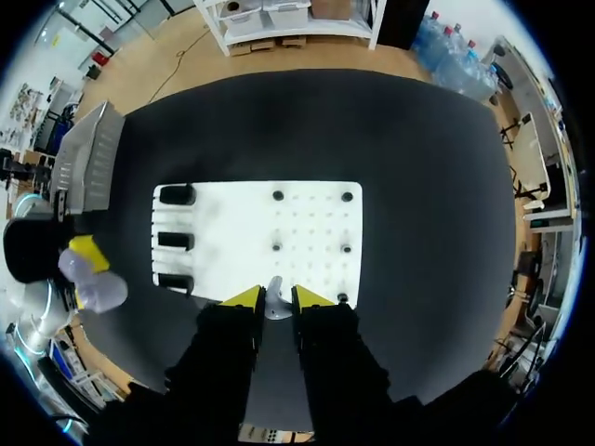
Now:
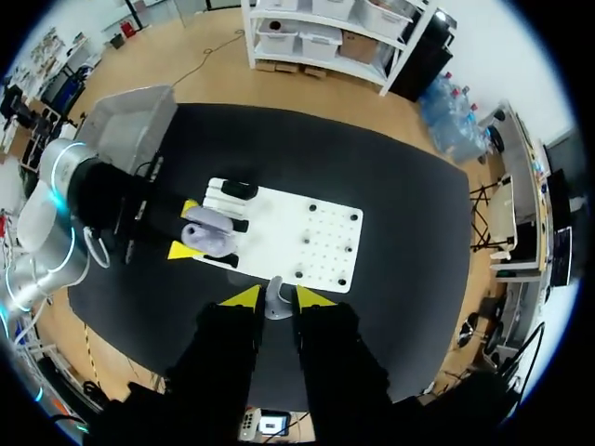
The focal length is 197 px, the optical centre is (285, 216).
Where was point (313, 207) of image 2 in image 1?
[279, 195]
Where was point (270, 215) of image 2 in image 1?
[219, 218]
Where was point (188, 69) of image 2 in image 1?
[164, 76]
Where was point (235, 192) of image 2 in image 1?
[176, 198]
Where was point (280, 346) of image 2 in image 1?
[275, 376]
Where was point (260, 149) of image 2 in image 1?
[204, 134]
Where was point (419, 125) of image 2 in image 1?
[420, 73]
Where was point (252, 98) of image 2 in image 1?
hidden
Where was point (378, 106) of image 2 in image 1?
[369, 61]
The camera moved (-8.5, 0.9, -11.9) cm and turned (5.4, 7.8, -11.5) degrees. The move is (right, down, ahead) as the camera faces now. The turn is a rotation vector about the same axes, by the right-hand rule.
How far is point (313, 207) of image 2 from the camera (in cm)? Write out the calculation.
Match in image 1: (279, 195)
Lens distortion: small
Corrected for the turn = (279, 195) rotated by (-5.4, -7.8, 11.5) degrees = (255, 210)
Shift in x = 255 − 313 = -58 px
Pixels from centre = 255 − 285 = -30 px
Depth = (focal length × move right − pixels from centre × move ahead) / shift = (197 × (-8.5) − (-30) × (-11.9)) / (-58) = (-1674.5 − 357) / (-58) = -2031.5 / (-58) = 35.0 cm
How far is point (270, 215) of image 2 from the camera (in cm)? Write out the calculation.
Match in image 1: (219, 218)
Lens distortion: small
Corrected for the turn = (219, 218) rotated by (-5.4, -7.8, 11.5) degrees = (187, 220)
Shift in x = 187 − 270 = -83 px
Pixels from centre = 187 − 285 = -98 px
Depth = (focal length × move right − pixels from centre × move ahead) / shift = (197 × (-8.5) − (-98) × (-11.9)) / (-83) = (-1674.5 − 1166.2) / (-83) = -2840.7 / (-83) = 34.2 cm
